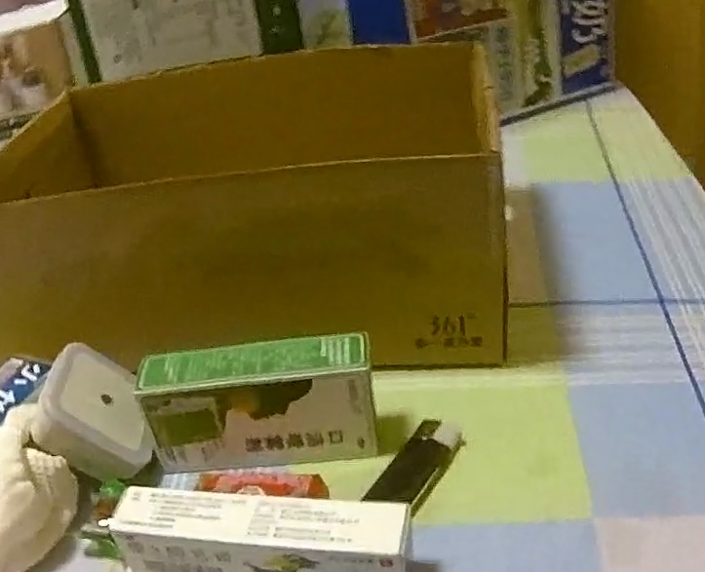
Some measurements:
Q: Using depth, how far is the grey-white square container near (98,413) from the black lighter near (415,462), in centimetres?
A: about 16.4 centimetres
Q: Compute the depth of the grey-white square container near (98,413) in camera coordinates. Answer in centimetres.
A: about 35.8 centimetres
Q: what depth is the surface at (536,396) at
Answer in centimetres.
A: about 38.7 centimetres
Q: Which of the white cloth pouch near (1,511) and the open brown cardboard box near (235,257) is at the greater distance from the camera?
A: the open brown cardboard box
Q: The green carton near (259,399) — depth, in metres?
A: about 0.345 metres
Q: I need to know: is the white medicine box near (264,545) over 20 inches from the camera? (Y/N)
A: N
